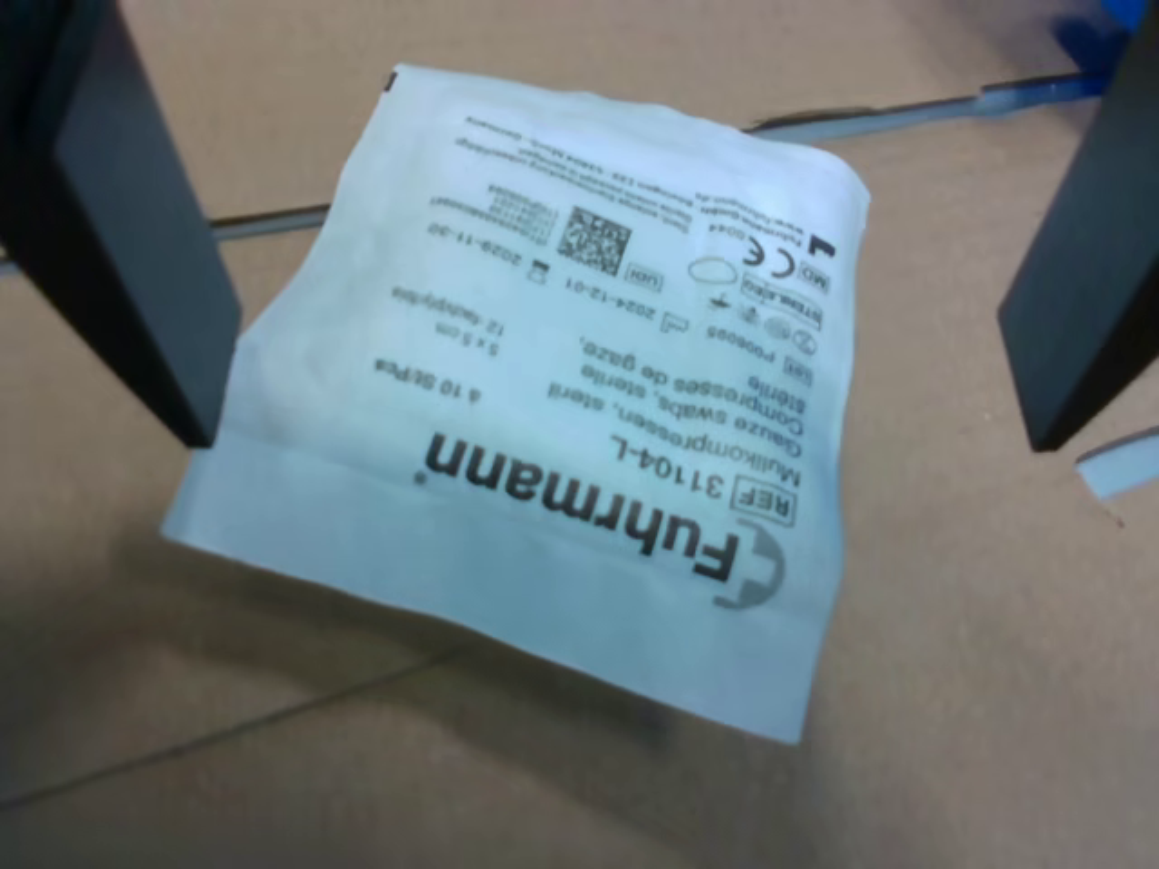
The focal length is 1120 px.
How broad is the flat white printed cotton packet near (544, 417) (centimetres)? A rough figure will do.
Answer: ~7 cm
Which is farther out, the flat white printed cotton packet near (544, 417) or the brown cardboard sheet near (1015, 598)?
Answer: The brown cardboard sheet
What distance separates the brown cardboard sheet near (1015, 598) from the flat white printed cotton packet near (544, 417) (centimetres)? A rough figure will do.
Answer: ~8 cm
